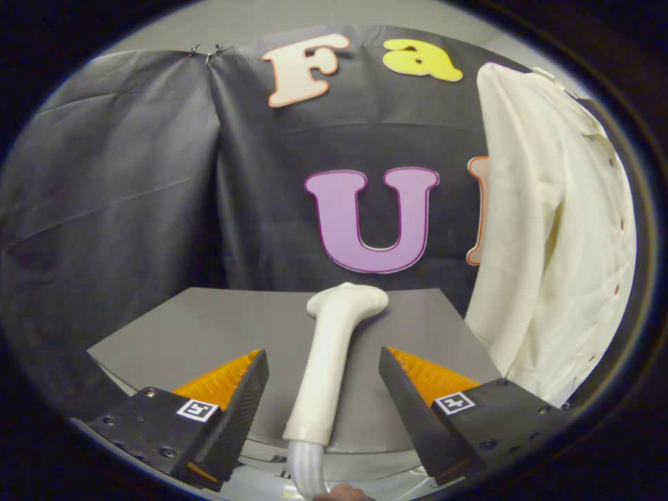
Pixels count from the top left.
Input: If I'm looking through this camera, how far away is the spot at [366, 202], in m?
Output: 0.569
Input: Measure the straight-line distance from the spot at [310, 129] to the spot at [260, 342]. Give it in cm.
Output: 56.7
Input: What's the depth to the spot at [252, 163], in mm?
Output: 558
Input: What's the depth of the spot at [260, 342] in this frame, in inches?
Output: 10.4
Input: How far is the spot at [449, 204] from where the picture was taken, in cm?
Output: 51.6
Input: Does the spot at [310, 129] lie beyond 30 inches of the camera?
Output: nope
